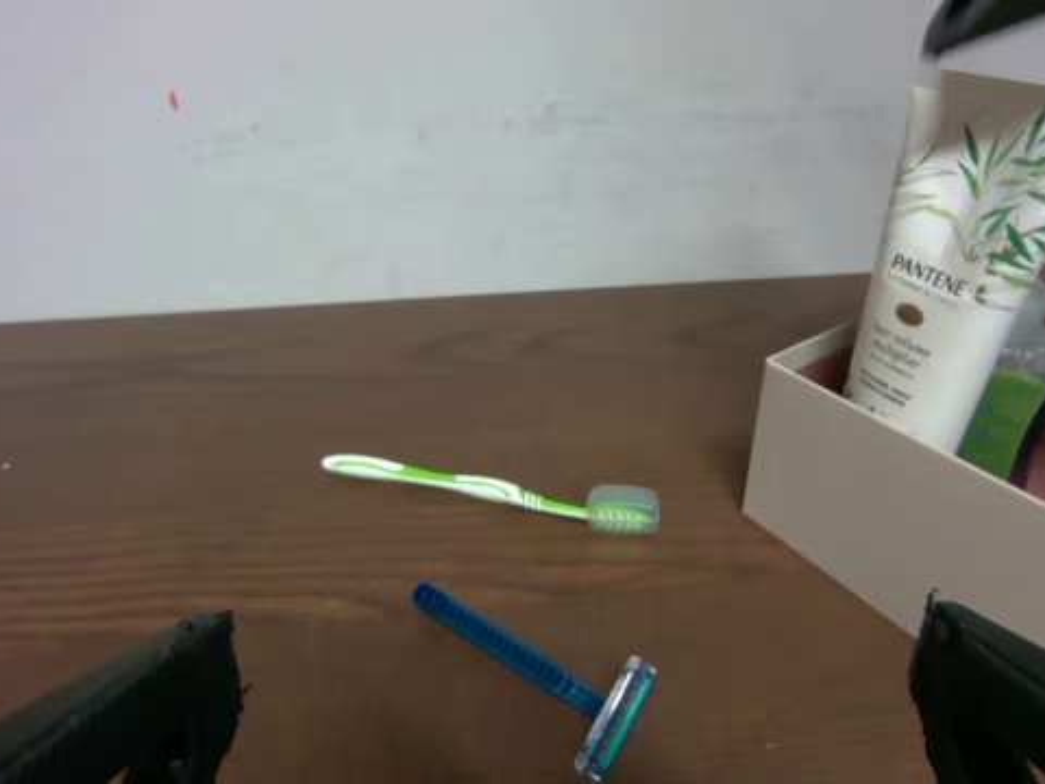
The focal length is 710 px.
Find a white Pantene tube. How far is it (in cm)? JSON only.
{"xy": [1004, 138], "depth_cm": 23.9}
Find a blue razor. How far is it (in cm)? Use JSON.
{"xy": [612, 708], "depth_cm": 25.9}
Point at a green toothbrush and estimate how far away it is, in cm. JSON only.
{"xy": [623, 508], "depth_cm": 35.5}
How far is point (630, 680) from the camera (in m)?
0.27
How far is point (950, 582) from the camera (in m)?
0.28
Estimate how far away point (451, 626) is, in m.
0.30
